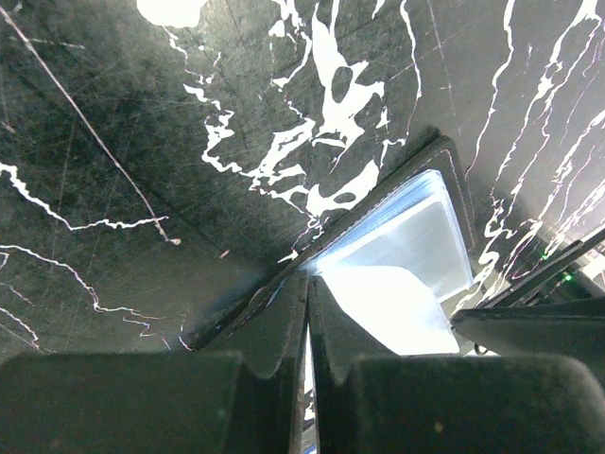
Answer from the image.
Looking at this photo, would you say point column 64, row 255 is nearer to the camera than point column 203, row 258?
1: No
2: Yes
2
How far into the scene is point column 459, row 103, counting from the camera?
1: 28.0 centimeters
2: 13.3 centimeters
2
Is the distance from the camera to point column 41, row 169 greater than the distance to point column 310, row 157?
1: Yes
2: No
2
